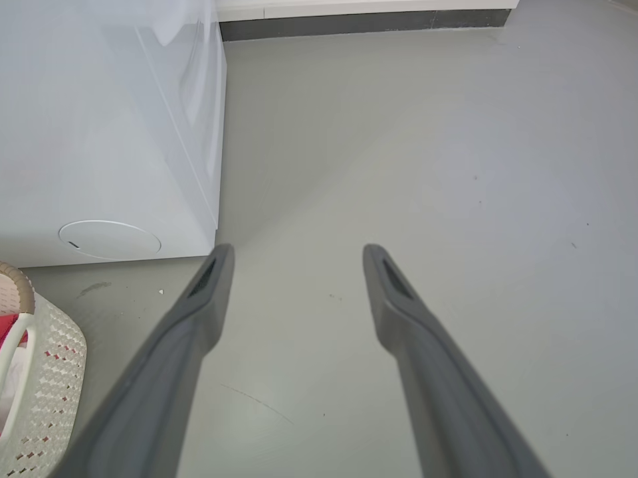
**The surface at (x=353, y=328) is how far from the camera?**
44.5cm

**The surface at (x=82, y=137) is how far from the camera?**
24.4cm

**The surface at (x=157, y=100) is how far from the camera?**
27.4cm

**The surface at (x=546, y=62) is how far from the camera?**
74.3cm

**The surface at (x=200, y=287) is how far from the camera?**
9.0cm

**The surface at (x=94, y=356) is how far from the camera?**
40.4cm

